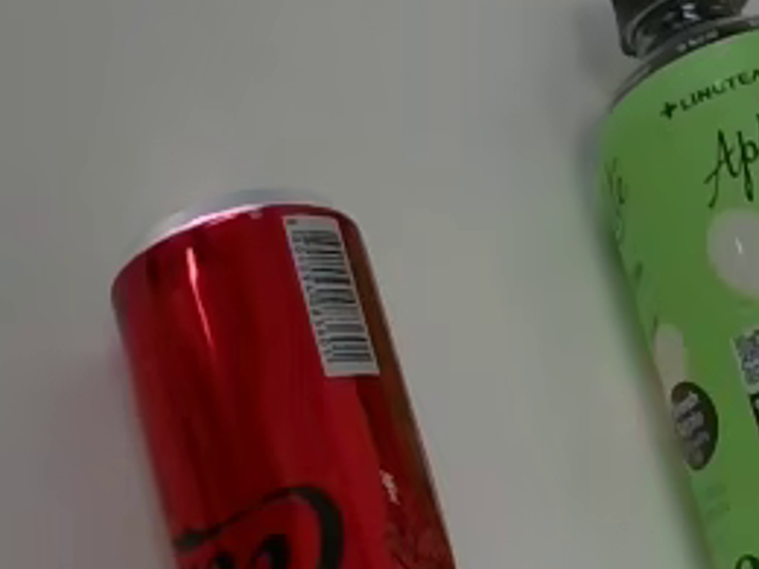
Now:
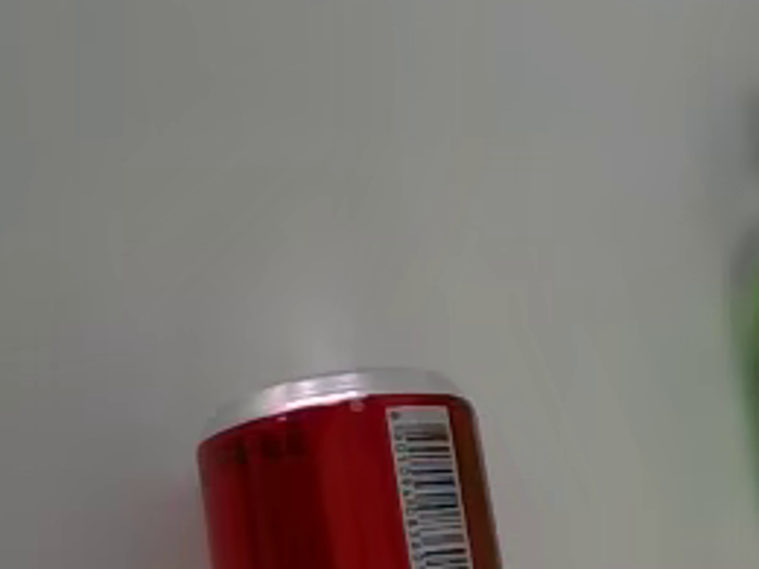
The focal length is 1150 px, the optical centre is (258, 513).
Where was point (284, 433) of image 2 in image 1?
[191, 246]
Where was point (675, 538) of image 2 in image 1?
[554, 385]
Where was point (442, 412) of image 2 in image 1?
[333, 223]
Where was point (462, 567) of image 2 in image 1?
[365, 353]
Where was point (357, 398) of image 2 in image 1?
[255, 209]
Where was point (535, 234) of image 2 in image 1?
[399, 125]
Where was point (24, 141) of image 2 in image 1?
out of view
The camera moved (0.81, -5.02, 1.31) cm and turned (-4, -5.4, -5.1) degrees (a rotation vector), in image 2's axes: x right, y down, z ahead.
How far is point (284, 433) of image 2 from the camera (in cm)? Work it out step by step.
Same point in image 1: (191, 246)
Lens distortion: small
Corrected for the turn = (191, 246) rotated by (4, 5.4, 5.1) degrees = (327, 160)
Parallax in y = 160 − 433 = -273 px
Pixels from centre = 160 − 513 = -353 px
Depth = (focal length × move down − pixels from centre × move ahead) / parallax = (1150 × (-5.02) − (-353) × 1.31) / (-273) = (-5773 − (-462.43)) / (-273) = -5310.57 / (-273) = 19.5 cm
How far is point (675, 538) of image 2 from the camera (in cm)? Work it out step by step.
Same point in image 1: (554, 385)
Lens distortion: small
Corrected for the turn = (554, 385) rotated by (4, 5.4, 5.1) degrees = (691, 331)
Parallax in y = 331 − 538 = -207 px
Pixels from centre = 331 − 513 = -182 px
Depth = (focal length × move down − pixels from centre × move ahead) / parallax = (1150 × (-5.02) − (-182) × 1.31) / (-207) = (-5773 − (-238.42)) / (-207) = -5534.58 / (-207) = 26.7 cm
